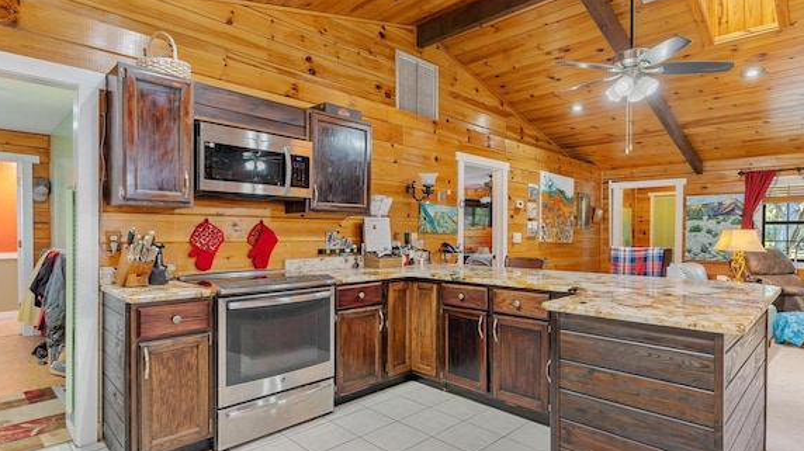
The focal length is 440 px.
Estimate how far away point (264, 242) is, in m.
3.390
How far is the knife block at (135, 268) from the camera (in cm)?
255.3
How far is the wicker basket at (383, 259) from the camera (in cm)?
392.0
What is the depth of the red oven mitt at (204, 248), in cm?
309.6
